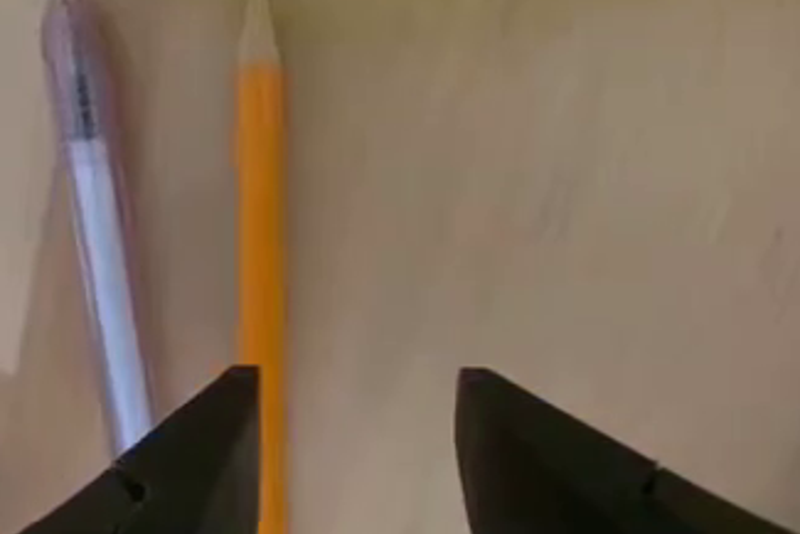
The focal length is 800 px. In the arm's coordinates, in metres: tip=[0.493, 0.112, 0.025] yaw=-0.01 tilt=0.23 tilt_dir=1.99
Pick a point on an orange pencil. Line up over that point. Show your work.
Orange pencil: pixel (259, 235)
Spot straight below the gripper: (371, 351)
Gap right in the picture: about -0.018 m
Gap up in the picture: about 0.019 m
Picture right, in the arm's axes = (cos(yaw), sin(yaw)) = (cos(-0.01), sin(-0.01)) = (1.000, -0.010)
Picture up, in the arm's axes = (-sin(yaw), cos(yaw)) = (0.010, 1.000)
Move = gap right * picture right + gap up * picture up = -0.018 * (1.000, -0.010) + 0.019 * (0.010, 1.000) = (-0.018, 0.019) m
New position = tip + move = (0.493, 0.112) + (-0.018, 0.019) = (0.475, 0.131) m
Length of the move = sqrt((-0.018)^2 + 0.019^2) = 0.026 m
Lined up to begin with (within 0.02 m)? 0.026 >= 0.02, so no
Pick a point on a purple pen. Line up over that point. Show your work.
Purple pen: pixel (94, 235)
Spot straight below the gripper: (371, 351)
Gap right in the picture: about -0.045 m
Gap up in the picture: about 0.019 m
Picture right, in the arm's axes = (cos(yaw), sin(yaw)) = (cos(-0.01), sin(-0.01)) = (1.000, -0.010)
Picture up, in the arm's axes = (-sin(yaw), cos(yaw)) = (0.010, 1.000)
Move = gap right * picture right + gap up * picture up = -0.045 * (1.000, -0.010) + 0.019 * (0.010, 1.000) = (-0.045, 0.019) m
New position = tip + move = (0.493, 0.112) + (-0.045, 0.019) = (0.448, 0.131) m
Length of the move = sqrt((-0.045)^2 + 0.019^2) = 0.049 m
Lined up to begin with (within 0.02 m)? 0.049 >= 0.02, so no
